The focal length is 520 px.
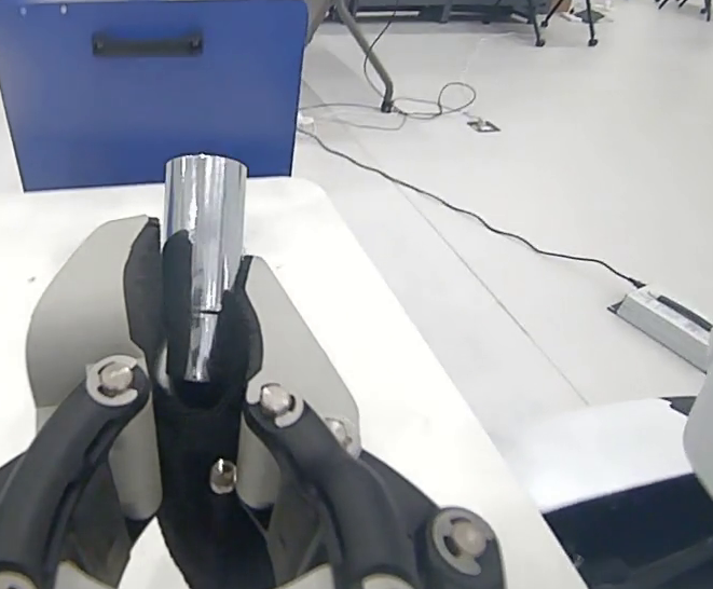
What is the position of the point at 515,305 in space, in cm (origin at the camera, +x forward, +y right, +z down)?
(163.1, 43.2, 3.0)

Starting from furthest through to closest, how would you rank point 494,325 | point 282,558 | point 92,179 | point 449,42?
point 449,42, point 494,325, point 92,179, point 282,558

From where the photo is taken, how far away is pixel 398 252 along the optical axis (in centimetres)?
174.5

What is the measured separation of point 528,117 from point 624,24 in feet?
9.497

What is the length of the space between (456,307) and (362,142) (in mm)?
1081

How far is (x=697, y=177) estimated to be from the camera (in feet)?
8.341

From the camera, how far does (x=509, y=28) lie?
14.364ft

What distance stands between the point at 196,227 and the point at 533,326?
153.5 cm

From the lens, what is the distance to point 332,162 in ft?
7.151

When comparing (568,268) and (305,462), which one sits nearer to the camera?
(305,462)

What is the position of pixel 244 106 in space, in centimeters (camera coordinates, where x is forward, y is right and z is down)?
(68.0, -14.5, -25.5)

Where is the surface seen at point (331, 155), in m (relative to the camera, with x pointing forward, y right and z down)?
(2.223, -0.099, -0.584)

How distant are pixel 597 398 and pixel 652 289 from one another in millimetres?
432

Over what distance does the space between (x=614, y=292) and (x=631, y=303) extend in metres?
0.143

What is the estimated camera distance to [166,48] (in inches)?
23.02

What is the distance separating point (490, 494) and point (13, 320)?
0.409 m

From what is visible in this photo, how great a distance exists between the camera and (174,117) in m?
0.655

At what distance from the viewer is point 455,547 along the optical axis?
0.078 metres

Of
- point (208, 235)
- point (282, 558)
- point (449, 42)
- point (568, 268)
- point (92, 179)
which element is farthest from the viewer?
point (449, 42)

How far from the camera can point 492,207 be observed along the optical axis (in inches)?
81.22

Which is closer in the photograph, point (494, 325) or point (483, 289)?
point (494, 325)

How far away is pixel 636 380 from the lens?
1.478 metres
